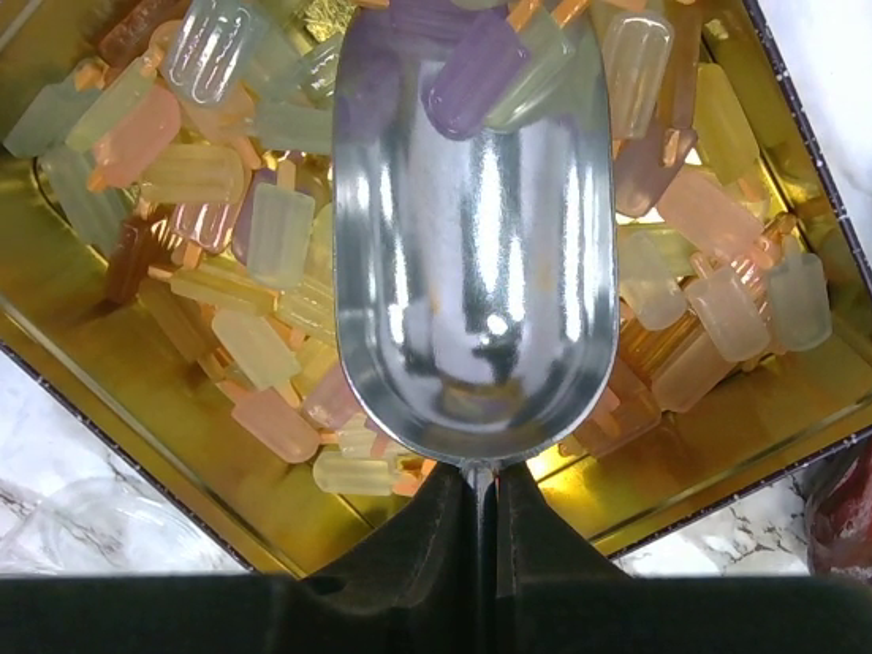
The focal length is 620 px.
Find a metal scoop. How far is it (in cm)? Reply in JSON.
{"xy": [477, 260], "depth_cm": 12.9}
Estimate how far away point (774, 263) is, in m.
0.164
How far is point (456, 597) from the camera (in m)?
0.076
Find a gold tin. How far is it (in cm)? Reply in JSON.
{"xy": [779, 415], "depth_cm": 16.2}
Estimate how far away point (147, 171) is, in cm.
15.7
